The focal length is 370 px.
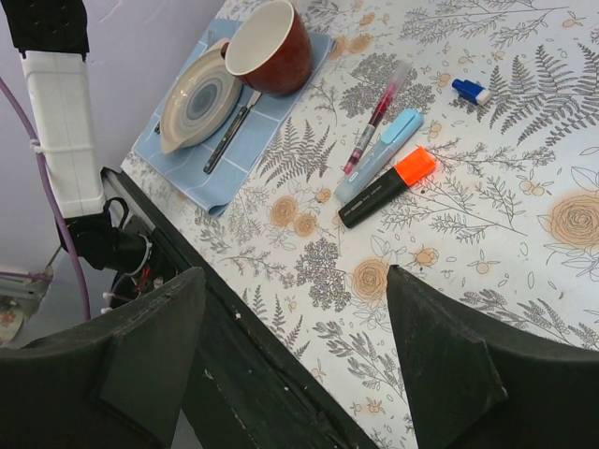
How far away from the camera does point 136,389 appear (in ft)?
0.284

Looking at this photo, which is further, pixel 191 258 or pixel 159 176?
pixel 159 176

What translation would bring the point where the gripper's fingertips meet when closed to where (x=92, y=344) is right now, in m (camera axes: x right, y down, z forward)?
(-0.040, 0.004, -0.077)

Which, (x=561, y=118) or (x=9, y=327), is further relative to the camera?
(x=9, y=327)

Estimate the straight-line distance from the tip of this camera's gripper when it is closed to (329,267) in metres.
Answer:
0.235

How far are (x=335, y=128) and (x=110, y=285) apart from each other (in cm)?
45.8

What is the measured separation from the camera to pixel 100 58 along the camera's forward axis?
2.239 feet

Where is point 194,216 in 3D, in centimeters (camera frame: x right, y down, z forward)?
(-15.7, -1.8, 54.5)

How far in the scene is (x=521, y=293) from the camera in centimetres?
27.5

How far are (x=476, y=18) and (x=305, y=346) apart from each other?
15.10 inches

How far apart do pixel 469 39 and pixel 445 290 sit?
0.865 ft

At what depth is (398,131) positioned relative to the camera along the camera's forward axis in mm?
369

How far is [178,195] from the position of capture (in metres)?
0.590

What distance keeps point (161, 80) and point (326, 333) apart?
0.662 meters

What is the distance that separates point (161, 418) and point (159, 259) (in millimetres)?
476

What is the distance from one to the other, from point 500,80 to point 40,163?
1.626 ft

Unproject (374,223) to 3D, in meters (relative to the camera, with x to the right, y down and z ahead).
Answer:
(0.075, -0.006, 0.368)

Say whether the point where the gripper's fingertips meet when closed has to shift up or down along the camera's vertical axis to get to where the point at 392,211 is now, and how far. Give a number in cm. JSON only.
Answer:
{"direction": "up", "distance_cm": 3.6}

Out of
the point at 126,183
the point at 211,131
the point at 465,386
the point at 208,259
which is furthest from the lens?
the point at 126,183

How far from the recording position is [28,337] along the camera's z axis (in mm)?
733

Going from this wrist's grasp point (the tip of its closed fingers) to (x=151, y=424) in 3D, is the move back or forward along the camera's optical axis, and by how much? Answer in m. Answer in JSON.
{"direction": "back", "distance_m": 0.054}

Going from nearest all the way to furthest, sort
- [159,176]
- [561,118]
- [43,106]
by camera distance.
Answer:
[561,118] < [43,106] < [159,176]

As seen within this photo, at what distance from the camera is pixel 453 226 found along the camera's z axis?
1.056ft

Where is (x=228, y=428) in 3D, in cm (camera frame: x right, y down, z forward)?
(-7.4, 21.0, 38.3)

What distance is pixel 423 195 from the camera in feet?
1.143

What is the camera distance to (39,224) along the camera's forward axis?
74.5 cm

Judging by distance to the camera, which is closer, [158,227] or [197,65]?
[158,227]
